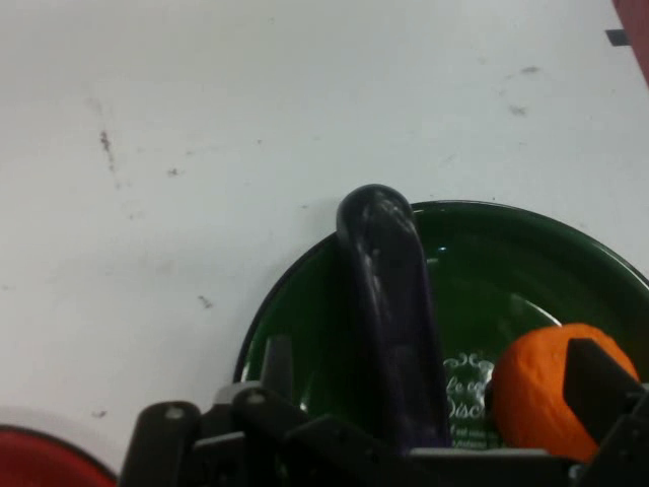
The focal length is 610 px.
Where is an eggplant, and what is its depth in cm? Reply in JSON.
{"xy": [390, 294], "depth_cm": 29.2}
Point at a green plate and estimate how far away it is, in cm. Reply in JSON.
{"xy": [304, 288], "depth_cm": 33.1}
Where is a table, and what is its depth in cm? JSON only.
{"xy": [203, 100], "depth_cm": 44.3}
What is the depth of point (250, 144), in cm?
41.9
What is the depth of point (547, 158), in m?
0.40
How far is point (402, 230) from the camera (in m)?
0.30
